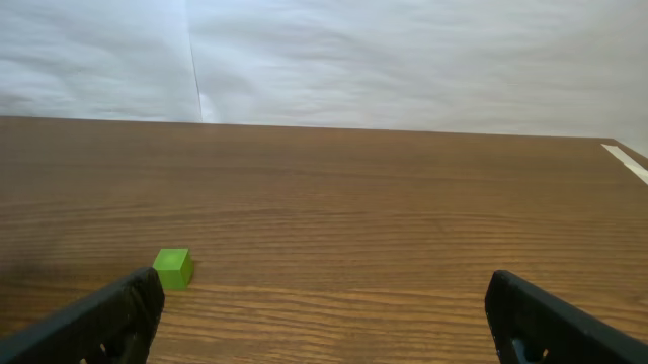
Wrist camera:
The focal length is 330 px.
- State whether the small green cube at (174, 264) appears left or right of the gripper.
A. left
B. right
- A
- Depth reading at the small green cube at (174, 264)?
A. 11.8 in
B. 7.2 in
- A
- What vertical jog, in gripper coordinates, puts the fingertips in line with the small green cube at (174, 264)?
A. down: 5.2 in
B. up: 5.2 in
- A
